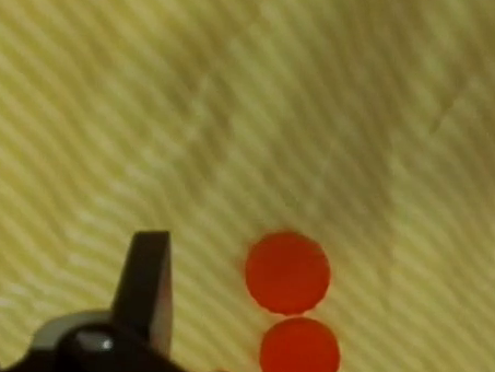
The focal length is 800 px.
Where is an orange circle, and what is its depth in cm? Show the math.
Location: (297, 341)
Edges: (260, 355), (339, 355)
Size in the image = 339 - 260 = 79 px
Real size ≈ 3.1 cm
Distance = focal length * real size / size in the image = 800 * 3.1 / 79 = 31.4 cm
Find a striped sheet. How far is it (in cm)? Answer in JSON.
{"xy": [452, 11], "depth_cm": 25.1}
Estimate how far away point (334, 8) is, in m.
0.262
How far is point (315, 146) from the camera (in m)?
0.284
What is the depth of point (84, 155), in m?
0.282
